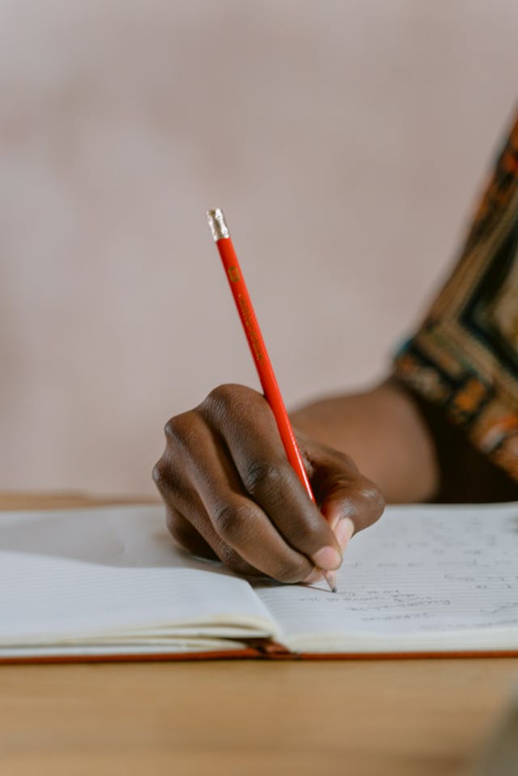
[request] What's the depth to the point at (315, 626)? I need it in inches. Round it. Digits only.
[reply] 20
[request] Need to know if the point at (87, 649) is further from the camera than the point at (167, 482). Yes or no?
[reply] no
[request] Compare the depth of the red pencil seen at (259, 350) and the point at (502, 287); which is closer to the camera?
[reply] red pencil seen at (259, 350)
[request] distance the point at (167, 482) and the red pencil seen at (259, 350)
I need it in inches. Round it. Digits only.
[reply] 3
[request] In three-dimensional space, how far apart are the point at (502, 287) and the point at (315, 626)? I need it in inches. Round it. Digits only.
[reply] 16
